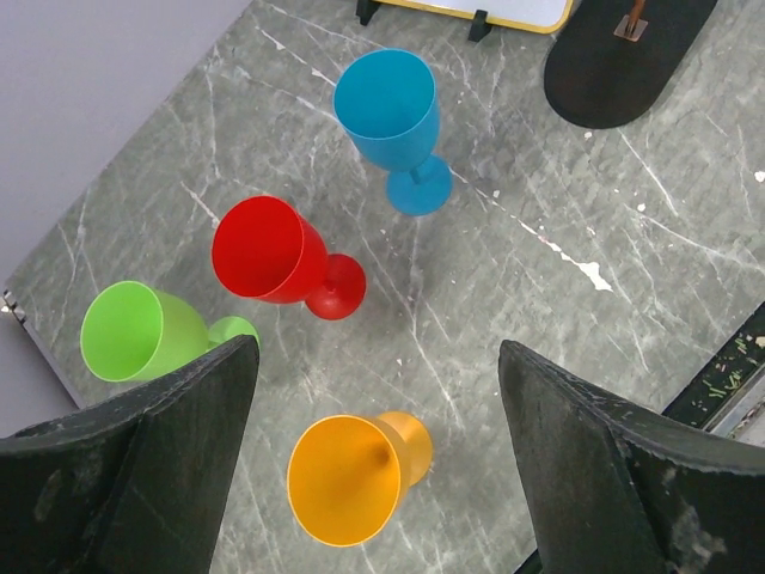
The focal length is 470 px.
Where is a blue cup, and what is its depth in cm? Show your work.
Pixel: (386, 98)
Edge pixels: (365, 154), (437, 108)
Size in pixels = √((437 − 365)² + (154 − 108)²) = 85 px
Actual size ≈ 7.0 cm
Distance from the camera = focal length × actual size ÷ size in pixels = 470 × 7.0 ÷ 85 = 38.7 cm
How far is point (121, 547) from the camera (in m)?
0.077
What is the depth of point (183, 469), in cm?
10.0
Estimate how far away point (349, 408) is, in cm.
49.2
